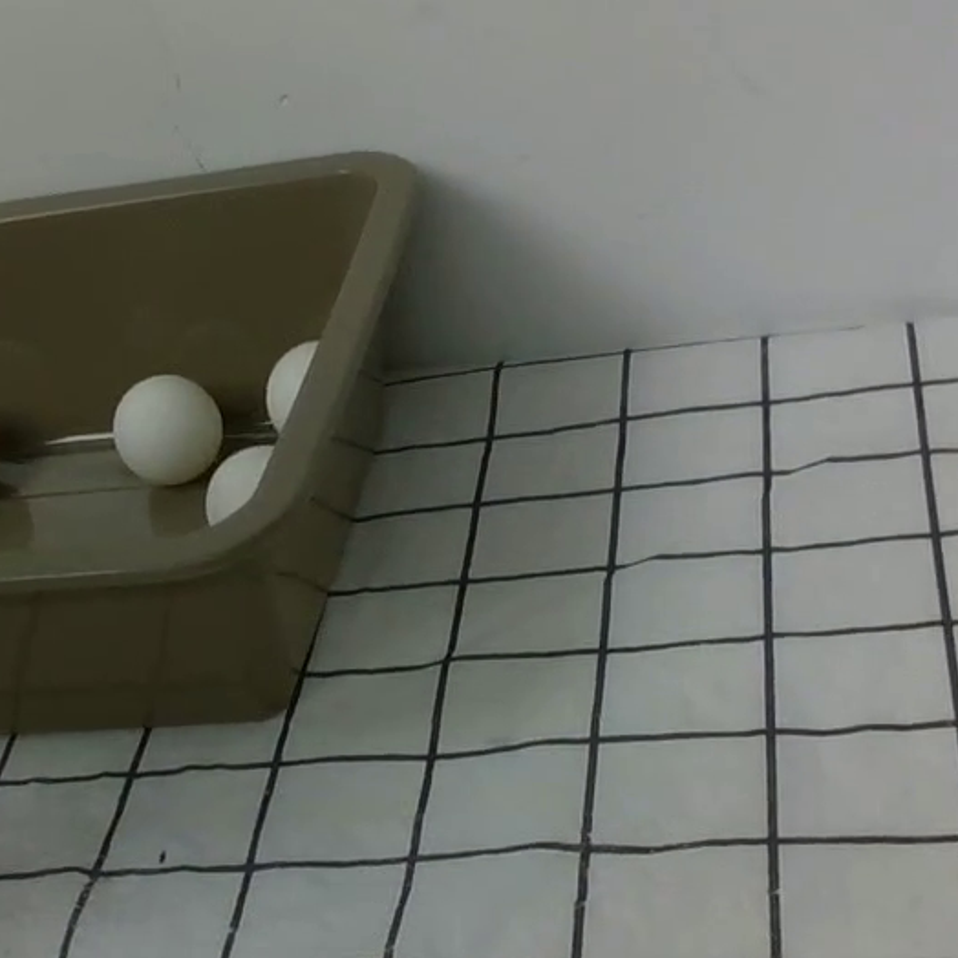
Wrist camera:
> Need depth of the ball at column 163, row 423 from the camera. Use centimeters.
59.5
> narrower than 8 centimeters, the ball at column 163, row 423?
yes
